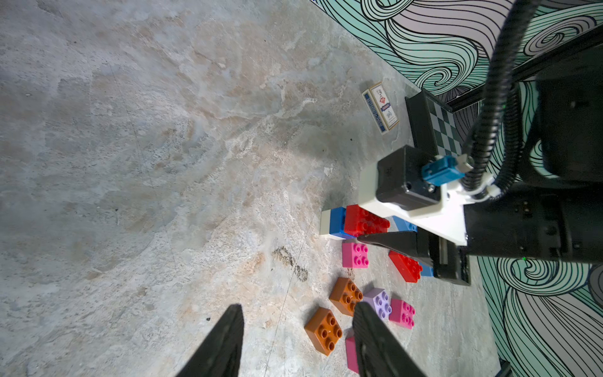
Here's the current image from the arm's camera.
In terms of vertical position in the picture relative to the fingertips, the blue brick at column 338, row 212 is further up.
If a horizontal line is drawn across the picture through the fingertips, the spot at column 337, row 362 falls below it.
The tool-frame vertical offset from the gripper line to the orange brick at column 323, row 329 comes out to 14.7 centimetres down.
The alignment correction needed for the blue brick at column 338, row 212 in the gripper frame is 5.2 centimetres right and 5.8 centimetres down.
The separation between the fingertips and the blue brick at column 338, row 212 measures 18.6 centimetres.
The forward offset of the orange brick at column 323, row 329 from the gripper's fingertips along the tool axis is 8.4 centimetres.
